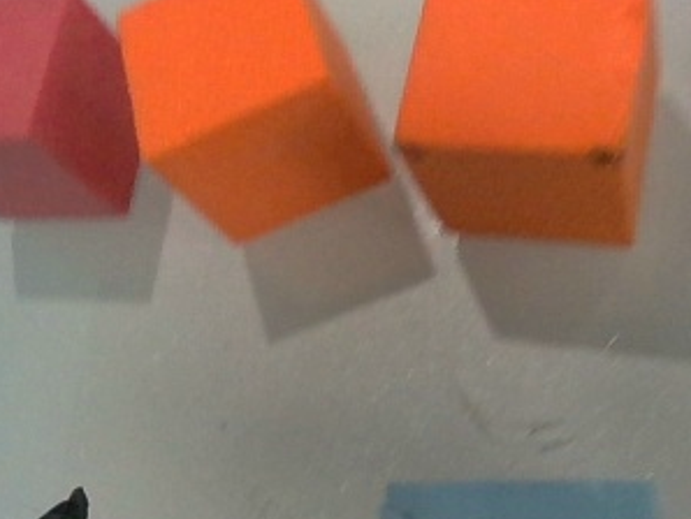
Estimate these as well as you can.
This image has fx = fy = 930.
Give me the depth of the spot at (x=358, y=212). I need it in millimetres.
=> approximately 318 millimetres
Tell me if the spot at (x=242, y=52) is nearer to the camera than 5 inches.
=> no
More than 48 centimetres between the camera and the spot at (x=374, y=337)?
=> no
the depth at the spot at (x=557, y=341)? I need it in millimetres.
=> approximately 277 millimetres
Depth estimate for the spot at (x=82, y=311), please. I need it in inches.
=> approximately 13.5 inches
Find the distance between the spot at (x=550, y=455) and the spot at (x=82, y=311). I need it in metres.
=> approximately 0.180 metres
